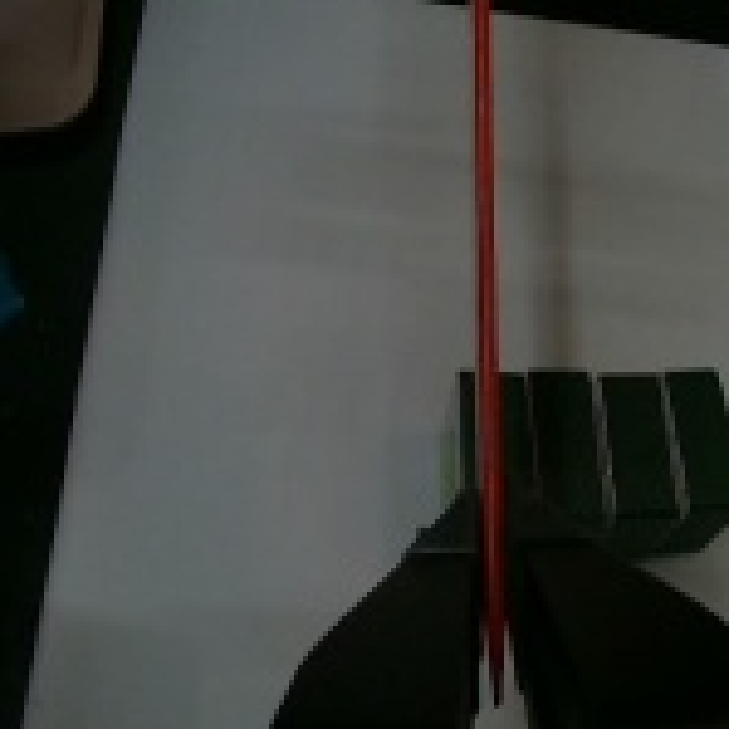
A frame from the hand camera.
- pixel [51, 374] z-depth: 10.0 inches
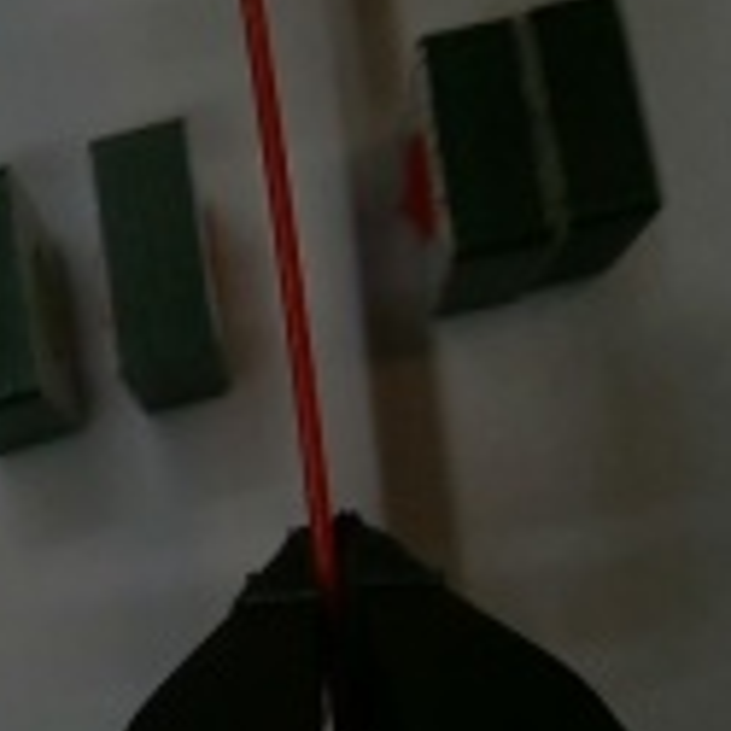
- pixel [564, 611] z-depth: 7.5 inches
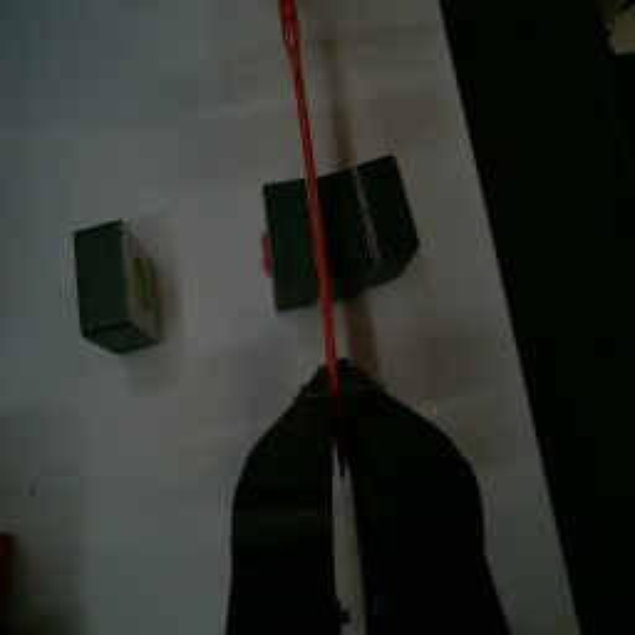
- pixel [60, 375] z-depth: 7.0 inches
